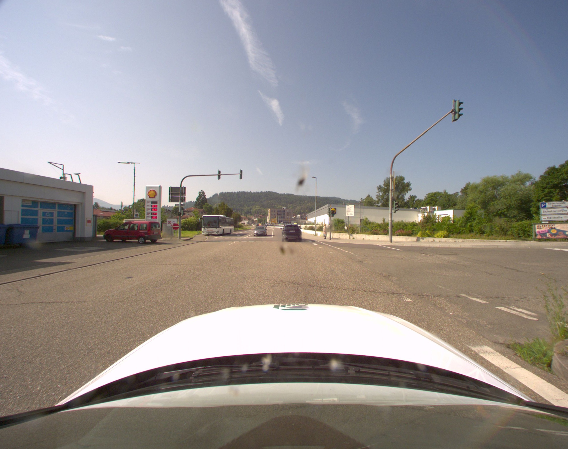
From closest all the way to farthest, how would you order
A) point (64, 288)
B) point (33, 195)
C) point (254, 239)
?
1. point (64, 288)
2. point (33, 195)
3. point (254, 239)

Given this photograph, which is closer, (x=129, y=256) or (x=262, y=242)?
(x=129, y=256)

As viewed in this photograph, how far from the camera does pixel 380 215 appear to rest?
2794 inches

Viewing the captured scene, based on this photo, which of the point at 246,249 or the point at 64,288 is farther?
the point at 246,249

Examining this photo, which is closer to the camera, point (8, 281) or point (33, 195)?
point (8, 281)

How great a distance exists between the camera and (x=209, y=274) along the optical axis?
6.73m

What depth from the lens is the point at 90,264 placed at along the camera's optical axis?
8676 millimetres

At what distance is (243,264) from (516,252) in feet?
39.1

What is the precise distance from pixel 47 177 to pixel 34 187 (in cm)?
93

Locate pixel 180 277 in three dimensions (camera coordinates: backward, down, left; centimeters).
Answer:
(-635, 159, 322)

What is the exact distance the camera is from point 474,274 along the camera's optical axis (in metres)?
6.22

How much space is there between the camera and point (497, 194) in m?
56.6

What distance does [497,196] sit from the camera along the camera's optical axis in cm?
5548

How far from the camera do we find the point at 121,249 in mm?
13474

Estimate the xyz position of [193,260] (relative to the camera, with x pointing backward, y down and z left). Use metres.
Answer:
(-9.46, 1.62, 4.22)

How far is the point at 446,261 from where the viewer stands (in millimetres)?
8303

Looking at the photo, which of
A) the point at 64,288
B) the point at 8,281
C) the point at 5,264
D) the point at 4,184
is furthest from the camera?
the point at 4,184

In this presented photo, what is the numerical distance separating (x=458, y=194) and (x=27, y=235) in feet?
331

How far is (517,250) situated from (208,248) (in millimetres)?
17085

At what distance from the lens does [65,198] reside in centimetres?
1521

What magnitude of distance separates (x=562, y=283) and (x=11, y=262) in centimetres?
1804

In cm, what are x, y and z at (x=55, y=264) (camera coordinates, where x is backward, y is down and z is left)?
(-848, 161, 927)

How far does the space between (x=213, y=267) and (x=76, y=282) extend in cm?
369
